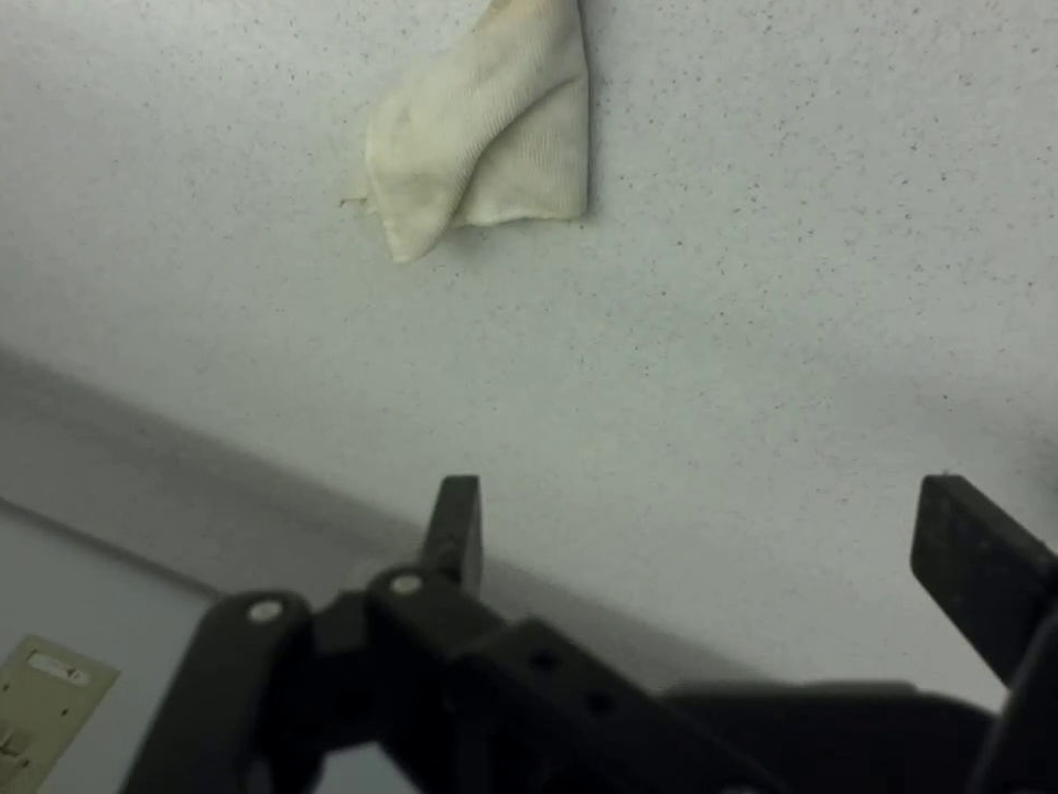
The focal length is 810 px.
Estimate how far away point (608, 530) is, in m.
0.65
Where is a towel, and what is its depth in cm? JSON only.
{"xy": [477, 128], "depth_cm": 42.7}
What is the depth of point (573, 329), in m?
0.53
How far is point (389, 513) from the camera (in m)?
0.71
